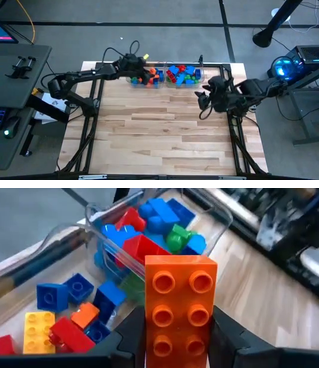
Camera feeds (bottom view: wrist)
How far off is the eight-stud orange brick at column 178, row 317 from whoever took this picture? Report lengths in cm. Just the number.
8.8

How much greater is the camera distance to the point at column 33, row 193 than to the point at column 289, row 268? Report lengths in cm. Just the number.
94.1

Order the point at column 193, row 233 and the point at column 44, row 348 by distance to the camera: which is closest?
point at column 44, row 348

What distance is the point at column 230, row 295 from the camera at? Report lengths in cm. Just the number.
41.5

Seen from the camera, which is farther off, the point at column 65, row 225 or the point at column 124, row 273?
point at column 65, row 225

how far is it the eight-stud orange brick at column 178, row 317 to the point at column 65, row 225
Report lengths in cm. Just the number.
31.3

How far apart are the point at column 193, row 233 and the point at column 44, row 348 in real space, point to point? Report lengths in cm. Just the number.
31.1

